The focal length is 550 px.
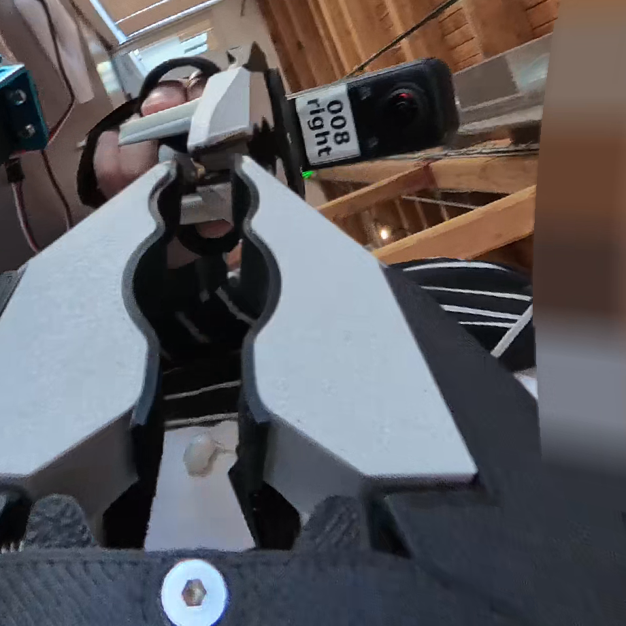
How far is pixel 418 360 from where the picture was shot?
0.08 metres

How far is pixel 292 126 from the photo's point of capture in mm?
295

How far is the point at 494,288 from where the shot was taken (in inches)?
15.80

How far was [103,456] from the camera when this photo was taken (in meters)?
0.07

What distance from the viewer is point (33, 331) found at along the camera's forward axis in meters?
0.08

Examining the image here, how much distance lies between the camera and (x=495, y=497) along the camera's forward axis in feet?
0.23

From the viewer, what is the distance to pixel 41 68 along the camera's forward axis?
36.6 cm
